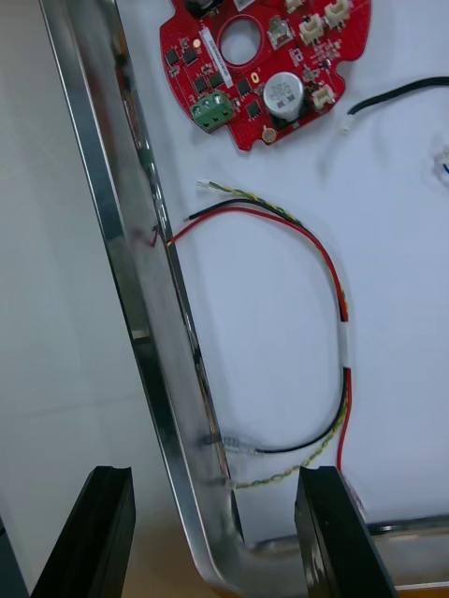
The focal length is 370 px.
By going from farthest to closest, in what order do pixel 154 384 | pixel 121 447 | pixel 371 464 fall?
pixel 121 447, pixel 371 464, pixel 154 384

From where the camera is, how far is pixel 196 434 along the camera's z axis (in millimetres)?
185

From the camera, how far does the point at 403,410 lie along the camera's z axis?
0.186 meters

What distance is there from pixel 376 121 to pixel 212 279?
10.5 centimetres

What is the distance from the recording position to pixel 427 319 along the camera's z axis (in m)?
0.177

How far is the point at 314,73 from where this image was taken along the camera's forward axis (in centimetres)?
15.4

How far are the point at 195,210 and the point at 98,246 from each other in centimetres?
5.5

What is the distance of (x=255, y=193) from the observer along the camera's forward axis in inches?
6.98

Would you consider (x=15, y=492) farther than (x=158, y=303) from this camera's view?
Yes

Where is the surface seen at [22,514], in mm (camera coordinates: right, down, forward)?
(-122, 136, 231)

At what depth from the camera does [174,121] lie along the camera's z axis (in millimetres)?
177

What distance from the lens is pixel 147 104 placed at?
0.177m

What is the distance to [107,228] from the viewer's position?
15.8cm

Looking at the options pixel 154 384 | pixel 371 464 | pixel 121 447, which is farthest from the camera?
pixel 121 447

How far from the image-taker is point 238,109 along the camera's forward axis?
0.167 m

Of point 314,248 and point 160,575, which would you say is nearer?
point 314,248

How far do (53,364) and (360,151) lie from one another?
0.195 m

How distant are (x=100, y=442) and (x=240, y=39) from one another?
221 millimetres

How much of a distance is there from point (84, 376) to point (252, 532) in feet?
0.424

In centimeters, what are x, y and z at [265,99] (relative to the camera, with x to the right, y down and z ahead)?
(2.0, -8.0, 14.8)

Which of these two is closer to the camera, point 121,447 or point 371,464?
point 371,464

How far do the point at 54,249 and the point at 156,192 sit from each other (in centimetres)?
6.5

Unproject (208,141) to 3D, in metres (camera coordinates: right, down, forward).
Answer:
(-0.004, -0.075, 0.176)
